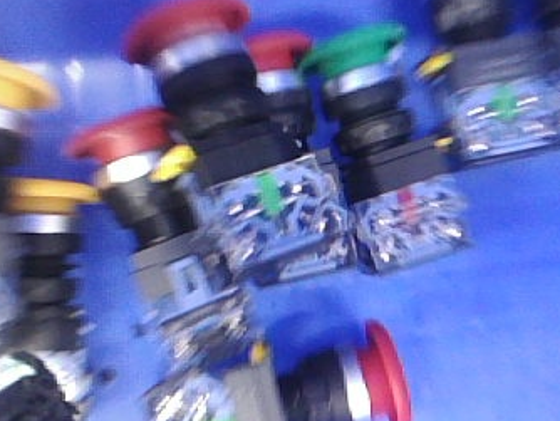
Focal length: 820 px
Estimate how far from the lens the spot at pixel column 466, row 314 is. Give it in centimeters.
28.2cm.

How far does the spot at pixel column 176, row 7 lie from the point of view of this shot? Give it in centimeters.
22.8cm.

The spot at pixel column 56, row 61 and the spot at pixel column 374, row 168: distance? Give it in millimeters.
109mm.

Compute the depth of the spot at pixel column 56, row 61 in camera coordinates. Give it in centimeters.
27.8cm.

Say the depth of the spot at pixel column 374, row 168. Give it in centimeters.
25.7cm.

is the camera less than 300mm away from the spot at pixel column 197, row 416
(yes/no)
Yes.

